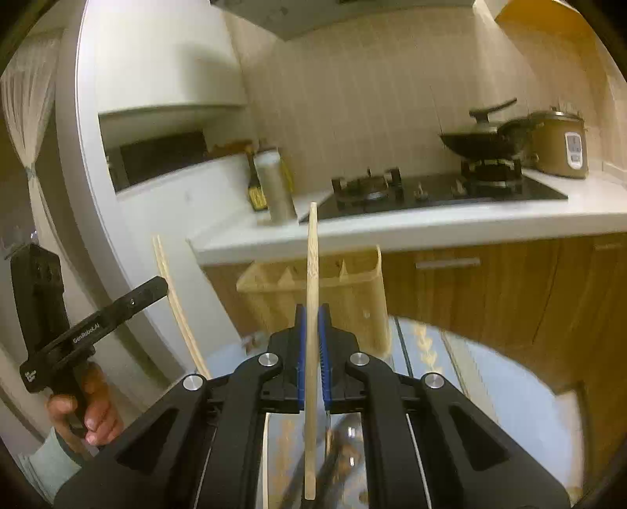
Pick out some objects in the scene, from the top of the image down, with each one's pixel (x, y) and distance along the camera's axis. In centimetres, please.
- black wok: [485, 139], 45.6 cm
- black gas stove: [499, 181], 50.3 cm
- cylindrical container: [279, 201], 63.2 cm
- beige plastic utensil holder: [351, 283], 25.7 cm

